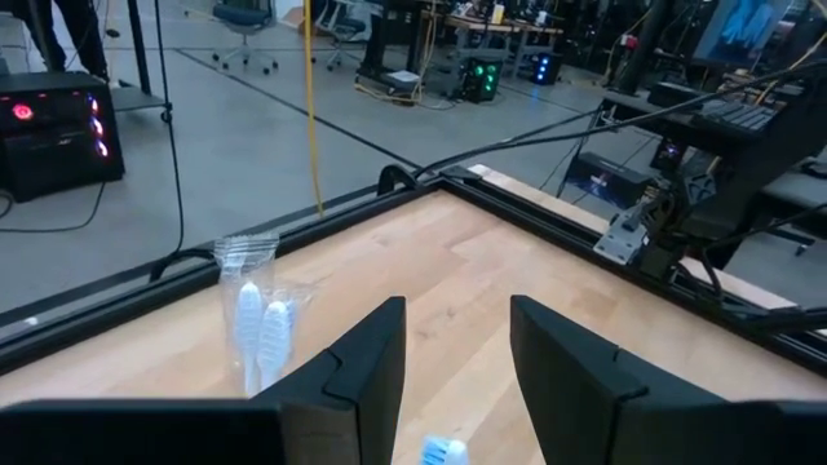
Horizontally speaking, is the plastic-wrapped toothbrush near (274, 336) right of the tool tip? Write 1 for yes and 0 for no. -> 0
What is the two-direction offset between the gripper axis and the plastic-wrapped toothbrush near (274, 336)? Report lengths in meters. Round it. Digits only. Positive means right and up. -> -0.07, -0.04
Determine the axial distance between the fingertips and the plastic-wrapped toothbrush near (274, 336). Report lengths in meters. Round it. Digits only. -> 0.05
